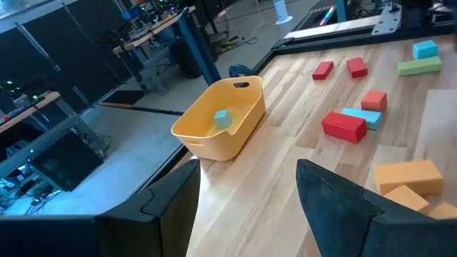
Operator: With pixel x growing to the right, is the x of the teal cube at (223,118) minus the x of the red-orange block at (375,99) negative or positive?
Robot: negative
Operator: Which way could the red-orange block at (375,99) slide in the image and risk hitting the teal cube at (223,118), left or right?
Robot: left
